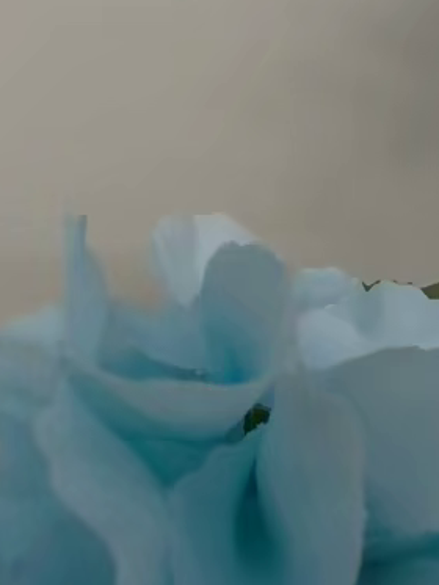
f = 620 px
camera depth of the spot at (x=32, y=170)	167 millimeters
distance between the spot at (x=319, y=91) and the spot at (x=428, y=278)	63 millimeters
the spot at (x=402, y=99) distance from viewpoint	166 millimeters
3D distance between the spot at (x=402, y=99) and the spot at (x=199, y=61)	57 millimeters
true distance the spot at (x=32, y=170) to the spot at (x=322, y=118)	81 millimeters
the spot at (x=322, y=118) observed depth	166 millimeters
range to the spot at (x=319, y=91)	165 millimeters
